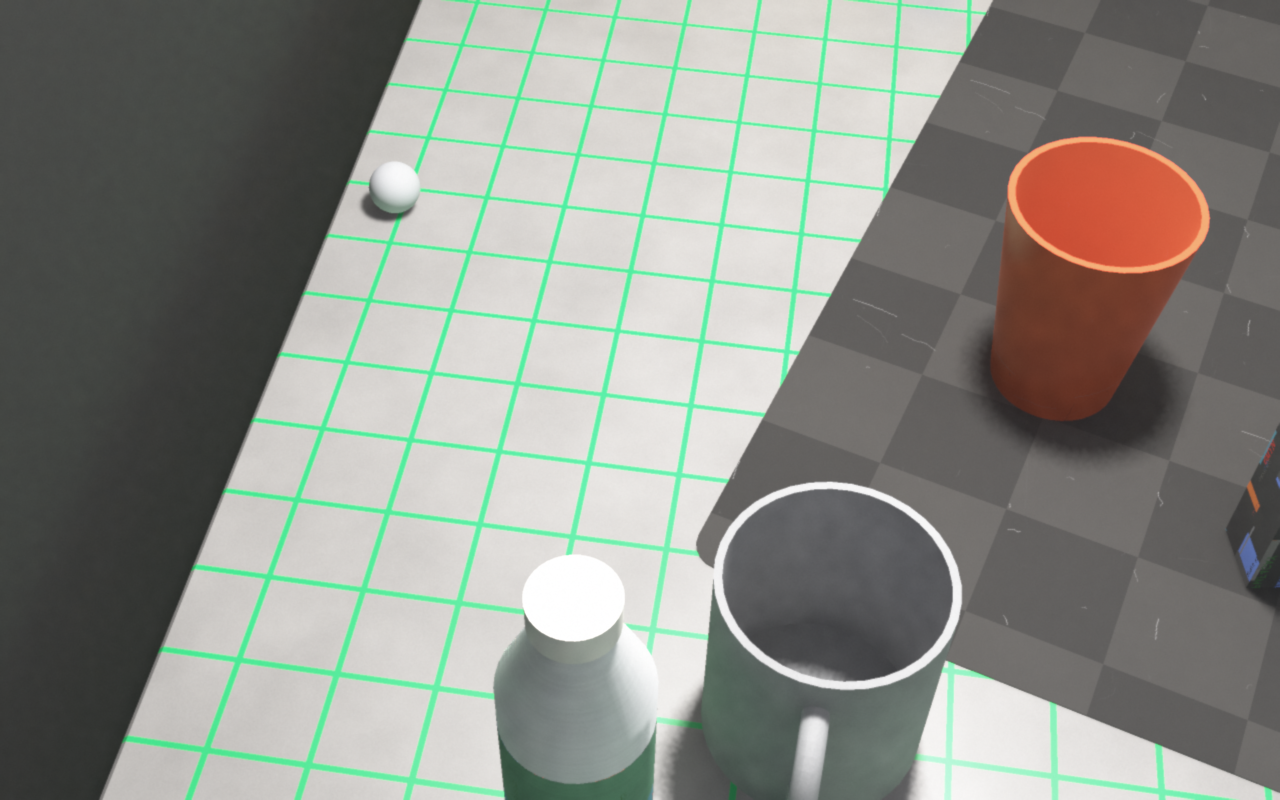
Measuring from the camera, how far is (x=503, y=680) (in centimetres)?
50.0

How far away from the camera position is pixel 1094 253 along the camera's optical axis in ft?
2.402

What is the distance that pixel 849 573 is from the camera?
62.4cm

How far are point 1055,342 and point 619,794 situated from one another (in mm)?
295

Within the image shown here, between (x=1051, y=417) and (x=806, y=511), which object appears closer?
(x=806, y=511)

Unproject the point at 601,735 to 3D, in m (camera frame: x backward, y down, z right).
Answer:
(-0.490, 0.103, -0.012)

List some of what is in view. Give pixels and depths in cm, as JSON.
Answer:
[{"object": "cup", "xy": [1076, 303], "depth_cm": 66.4}, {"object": "bottle", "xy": [576, 692], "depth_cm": 48.0}]

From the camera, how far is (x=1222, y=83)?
89.6cm

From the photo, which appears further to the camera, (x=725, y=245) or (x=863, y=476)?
(x=725, y=245)

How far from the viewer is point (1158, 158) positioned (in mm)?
688

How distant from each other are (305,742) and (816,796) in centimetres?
21.0

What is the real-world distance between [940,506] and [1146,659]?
108 millimetres

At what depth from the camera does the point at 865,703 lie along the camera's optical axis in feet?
1.771

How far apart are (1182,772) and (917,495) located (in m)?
0.160

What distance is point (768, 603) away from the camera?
638 millimetres

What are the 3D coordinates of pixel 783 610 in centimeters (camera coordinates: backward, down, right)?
(-64.6, 8.6, 5.8)

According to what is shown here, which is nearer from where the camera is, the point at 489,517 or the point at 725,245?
the point at 489,517

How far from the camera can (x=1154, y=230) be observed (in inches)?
27.69
